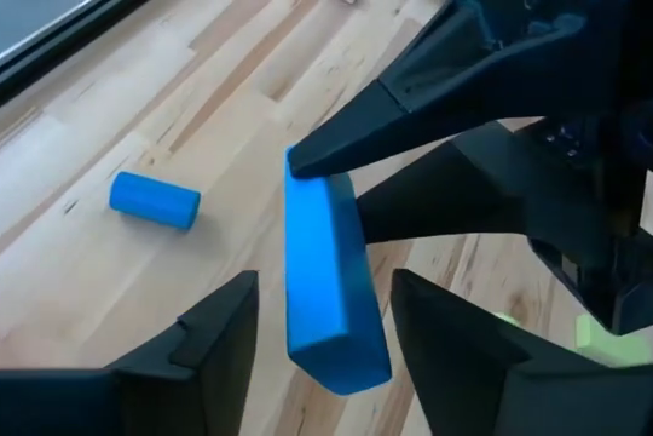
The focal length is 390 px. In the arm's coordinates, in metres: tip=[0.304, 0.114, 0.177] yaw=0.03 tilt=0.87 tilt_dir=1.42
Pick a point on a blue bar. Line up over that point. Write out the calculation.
Blue bar: pixel (325, 281)
Spot straight below the gripper: (330, 289)
Gap right in the picture ≈ -0.007 m
Gap up in the picture ≈ -0.006 m, ignoring height (the point only appears above the landing spot because of the viewpoint)
Picture right, in the arm's axes = (cos(yaw), sin(yaw)) = (cos(0.03), sin(0.03)) = (1.000, 0.030)
Picture up, in the arm's axes = (-sin(yaw), cos(yaw)) = (-0.030, 1.000)
Move = gap right · picture right + gap up · picture up = -0.007 · (1.000, 0.030) + (-0.006) · (-0.030, 1.000) = (-0.007, -0.006) m
Goal = tip + move = (0.304, 0.114) + (-0.007, -0.006) = (0.297, 0.108) m
Distance to move = √((-0.007)² + (-0.006)²) = 0.009 m
Lined up before moving (within 0.02 m)? 0.009 < 0.02, so yes
